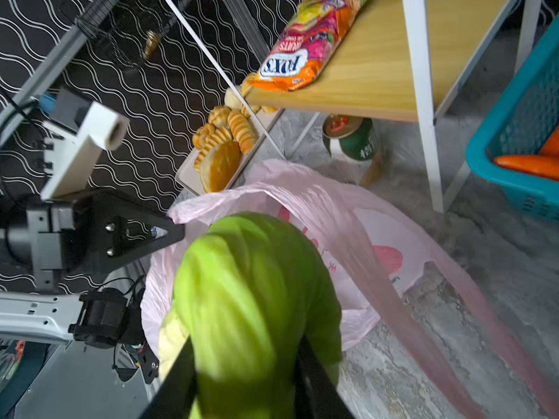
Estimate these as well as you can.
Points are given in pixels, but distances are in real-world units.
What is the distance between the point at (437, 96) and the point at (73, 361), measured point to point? Approximately 34.8 inches.
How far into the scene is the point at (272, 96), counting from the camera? Approximately 14.0 inches.
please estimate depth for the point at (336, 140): Approximately 12.7 inches.
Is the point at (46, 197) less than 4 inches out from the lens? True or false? False.
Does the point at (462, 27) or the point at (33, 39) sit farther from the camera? The point at (33, 39).
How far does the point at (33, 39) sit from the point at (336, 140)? Approximately 24.7 inches.
